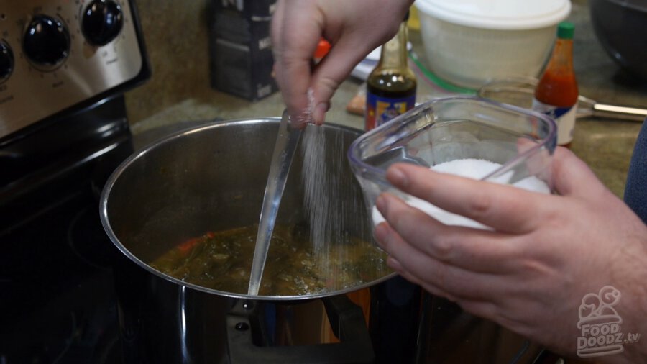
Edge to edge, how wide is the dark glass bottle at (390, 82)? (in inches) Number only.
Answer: 2.0
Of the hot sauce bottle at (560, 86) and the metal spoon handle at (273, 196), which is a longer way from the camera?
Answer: hot sauce bottle
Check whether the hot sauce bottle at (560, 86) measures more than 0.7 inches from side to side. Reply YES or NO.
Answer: YES
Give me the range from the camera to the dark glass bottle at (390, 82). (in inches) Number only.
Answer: 43.8
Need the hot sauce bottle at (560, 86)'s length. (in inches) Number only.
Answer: 5.1
